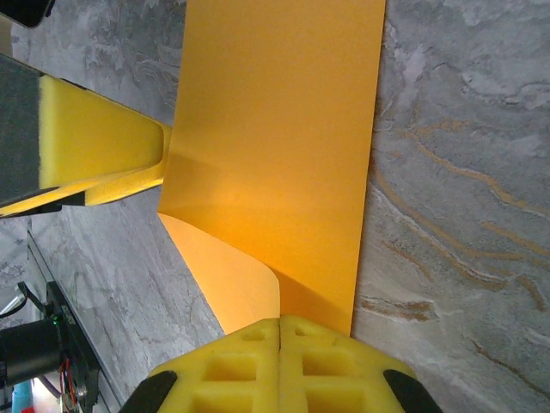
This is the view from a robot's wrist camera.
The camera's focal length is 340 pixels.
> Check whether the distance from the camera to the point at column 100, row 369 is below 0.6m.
Yes.
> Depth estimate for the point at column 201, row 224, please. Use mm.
163mm.
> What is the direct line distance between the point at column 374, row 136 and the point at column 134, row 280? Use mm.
218mm.
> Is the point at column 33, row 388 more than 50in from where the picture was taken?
No.
